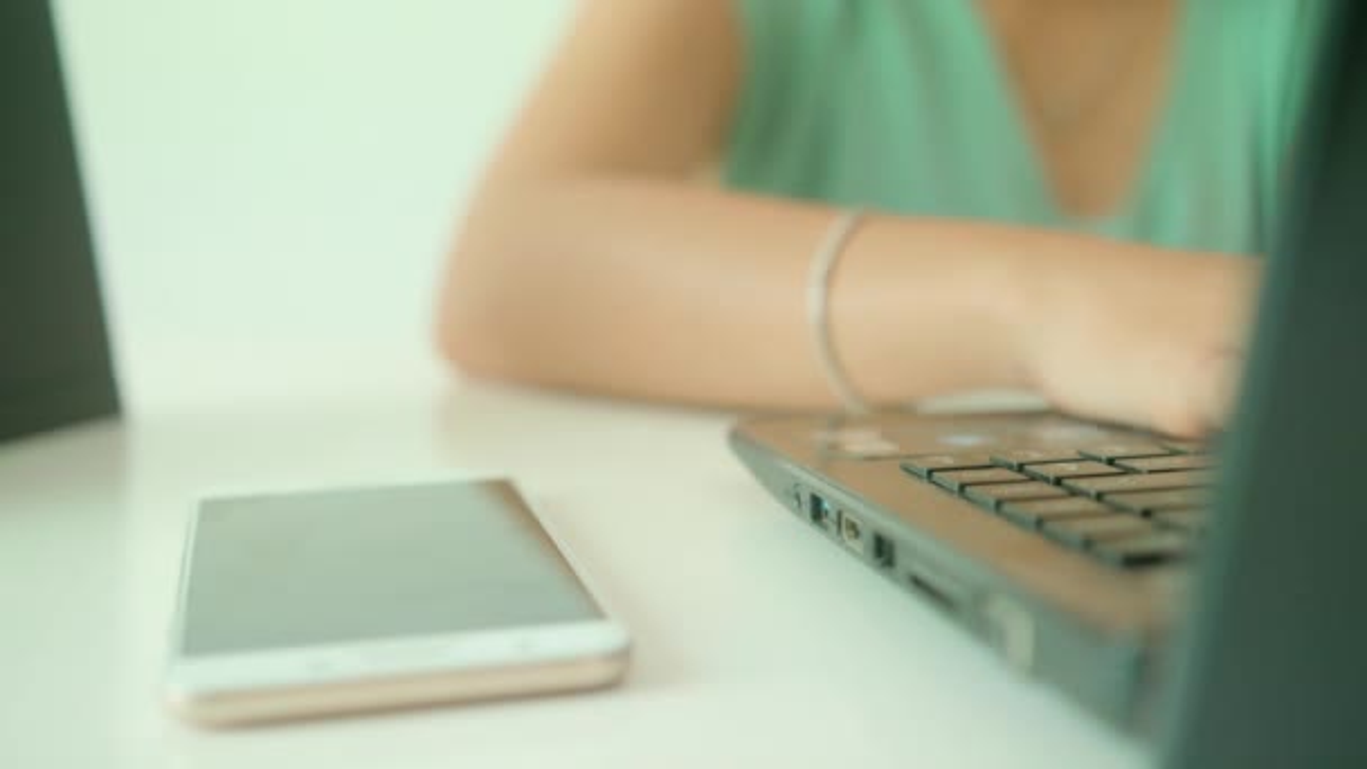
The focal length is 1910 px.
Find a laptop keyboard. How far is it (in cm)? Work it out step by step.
Position in the image: (1089, 495)
Opposite edges: (902, 468), (1206, 509)
Span in the image = √((1206 - 902)² + (509 - 468)²) = 307 px
True span ≈ 6.3 cm
Depth = focal length × true span / span in the image = 1910 × 6.3 / 307 = 39.2 cm
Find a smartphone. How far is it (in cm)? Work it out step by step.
Position in the image: (378, 603)
Opposite edges: (176, 612), (594, 599)
Span in the image = √((594 - 176)² + (612 - 599)²) = 418 px
True span ≈ 8.2 cm
Depth = focal length × true span / span in the image = 1910 × 8.2 / 418 = 37.5 cm
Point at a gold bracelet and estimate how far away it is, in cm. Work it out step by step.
Position in the image: (821, 309)
Opposite edges: (830, 225), (848, 412)
Span in the image = √((848 - 830)² + (412 - 225)²) = 188 px
True span ≈ 6.0 cm
Depth = focal length × true span / span in the image = 1910 × 6.0 / 188 = 61.0 cm
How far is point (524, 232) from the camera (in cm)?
67.1
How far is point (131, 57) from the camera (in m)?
0.861
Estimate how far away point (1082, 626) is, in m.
0.321
